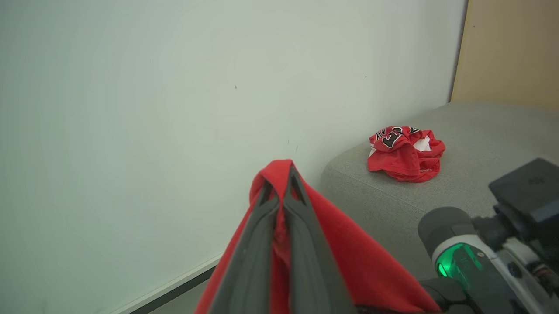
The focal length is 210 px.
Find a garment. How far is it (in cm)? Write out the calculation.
Location: (406, 148)
Endpoints: (403, 180), (409, 126)
Apparent span = √((409 − 403)² + (180 − 126)²) = 54 px
Actual span ≈ 13.8 cm
Depth = focal length × actual span ÷ apparent span = 210 × 13.8 ÷ 54 = 53.7 cm
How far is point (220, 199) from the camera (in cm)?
65.0
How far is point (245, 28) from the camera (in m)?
0.538
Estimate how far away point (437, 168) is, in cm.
51.8
